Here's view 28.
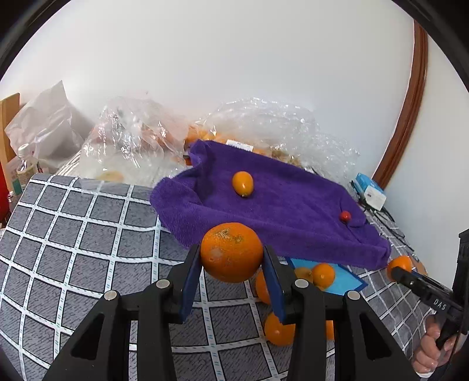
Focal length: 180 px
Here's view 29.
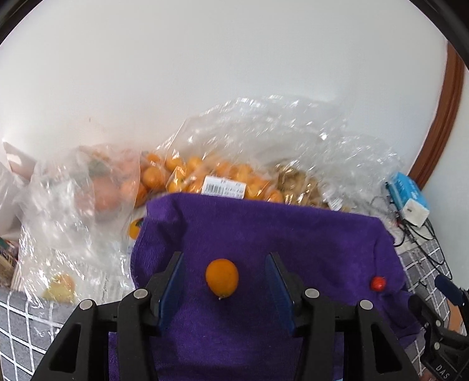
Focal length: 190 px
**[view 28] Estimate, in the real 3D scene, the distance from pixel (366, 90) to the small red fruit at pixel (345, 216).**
47.4 cm

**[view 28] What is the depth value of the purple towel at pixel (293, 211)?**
27.6 cm

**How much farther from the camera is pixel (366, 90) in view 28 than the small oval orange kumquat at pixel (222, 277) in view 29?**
21.9 cm

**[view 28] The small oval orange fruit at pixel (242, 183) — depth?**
25.1 cm

